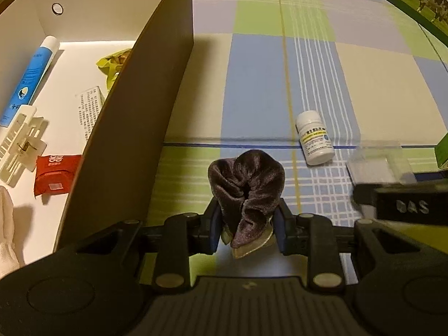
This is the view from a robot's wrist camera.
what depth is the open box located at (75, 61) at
Roughly 291 mm.

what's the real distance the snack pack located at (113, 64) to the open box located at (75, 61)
Estimated: 86 mm.

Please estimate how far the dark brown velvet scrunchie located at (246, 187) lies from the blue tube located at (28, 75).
That's roughly 333 mm.

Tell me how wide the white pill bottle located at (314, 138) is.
Maybe 26 mm.

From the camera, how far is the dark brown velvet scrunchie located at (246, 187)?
It's roughly 128 mm from the lens.

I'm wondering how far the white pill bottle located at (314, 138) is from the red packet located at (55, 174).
It's about 233 mm.

